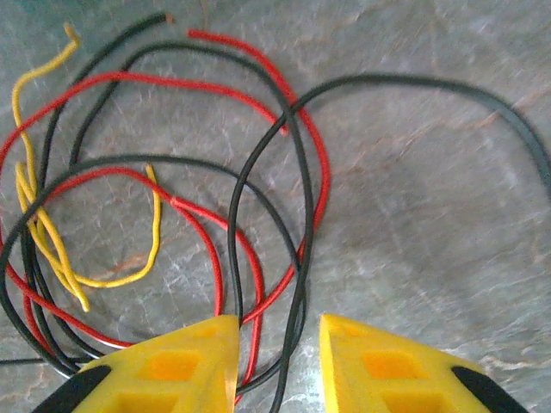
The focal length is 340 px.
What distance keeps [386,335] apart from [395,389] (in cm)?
1.9

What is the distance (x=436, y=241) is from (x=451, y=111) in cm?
4.9

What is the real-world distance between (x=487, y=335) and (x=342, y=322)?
0.250ft

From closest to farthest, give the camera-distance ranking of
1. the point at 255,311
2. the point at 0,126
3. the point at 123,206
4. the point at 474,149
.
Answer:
the point at 474,149 → the point at 255,311 → the point at 123,206 → the point at 0,126

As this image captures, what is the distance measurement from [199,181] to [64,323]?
107mm

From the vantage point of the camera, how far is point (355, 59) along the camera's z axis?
0.431 ft

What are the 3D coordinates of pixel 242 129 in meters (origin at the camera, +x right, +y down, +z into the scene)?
(-0.016, -0.032, 0.147)

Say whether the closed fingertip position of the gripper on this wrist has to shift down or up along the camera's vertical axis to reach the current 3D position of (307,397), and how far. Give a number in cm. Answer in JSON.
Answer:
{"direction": "down", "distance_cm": 4.9}

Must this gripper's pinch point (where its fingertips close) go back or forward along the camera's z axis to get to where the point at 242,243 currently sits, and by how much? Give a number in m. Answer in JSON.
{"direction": "forward", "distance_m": 0.054}

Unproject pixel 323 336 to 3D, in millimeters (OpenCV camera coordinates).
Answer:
(11, 34, 87)

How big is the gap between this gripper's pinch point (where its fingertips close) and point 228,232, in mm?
56

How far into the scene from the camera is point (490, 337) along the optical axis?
12.4 centimetres

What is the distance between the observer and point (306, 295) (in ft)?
0.468

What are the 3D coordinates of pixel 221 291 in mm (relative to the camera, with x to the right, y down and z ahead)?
(-26, 39, 150)

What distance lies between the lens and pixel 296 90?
13.9 cm

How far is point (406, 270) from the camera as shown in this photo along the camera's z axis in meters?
0.131

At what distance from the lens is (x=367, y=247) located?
0.441 ft

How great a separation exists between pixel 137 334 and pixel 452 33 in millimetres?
192

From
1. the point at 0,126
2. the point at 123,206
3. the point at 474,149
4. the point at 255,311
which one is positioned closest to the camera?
the point at 474,149

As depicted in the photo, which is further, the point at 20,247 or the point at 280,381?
the point at 20,247

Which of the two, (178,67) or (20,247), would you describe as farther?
(20,247)

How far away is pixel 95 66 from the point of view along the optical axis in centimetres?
16.7

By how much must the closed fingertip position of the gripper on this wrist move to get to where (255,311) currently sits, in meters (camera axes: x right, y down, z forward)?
(-0.011, 0.011, 0.053)

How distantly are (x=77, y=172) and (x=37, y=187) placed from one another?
0.120ft

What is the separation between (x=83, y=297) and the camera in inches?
6.21

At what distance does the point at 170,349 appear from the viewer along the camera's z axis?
71 mm

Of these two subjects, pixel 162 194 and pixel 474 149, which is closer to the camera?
pixel 474 149
